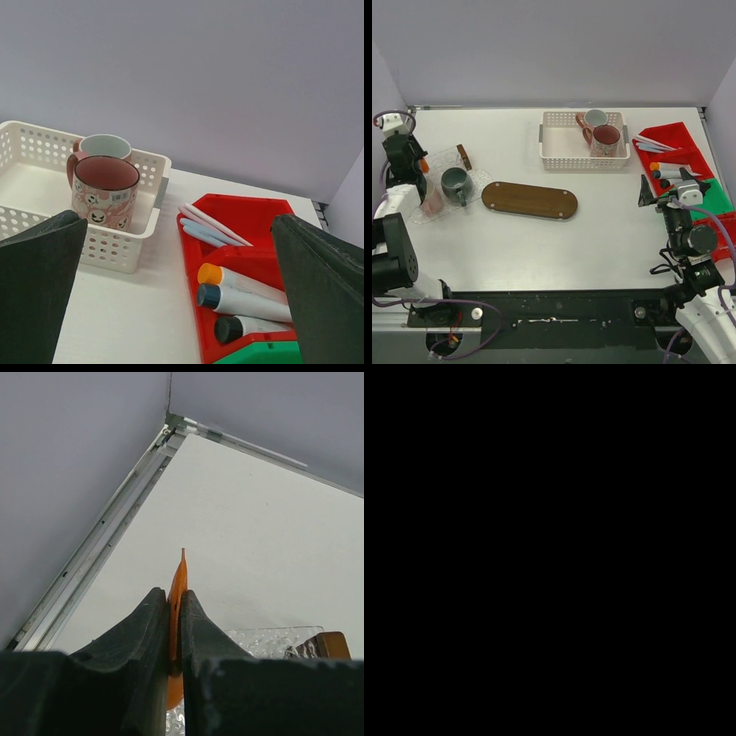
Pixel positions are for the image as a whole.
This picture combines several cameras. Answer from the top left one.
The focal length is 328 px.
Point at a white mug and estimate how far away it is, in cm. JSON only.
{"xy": [105, 144], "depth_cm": 53.1}
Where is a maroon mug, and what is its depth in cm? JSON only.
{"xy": [104, 190], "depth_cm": 40.2}
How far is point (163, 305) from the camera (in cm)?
42.6
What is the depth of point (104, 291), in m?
0.424
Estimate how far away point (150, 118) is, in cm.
66.7
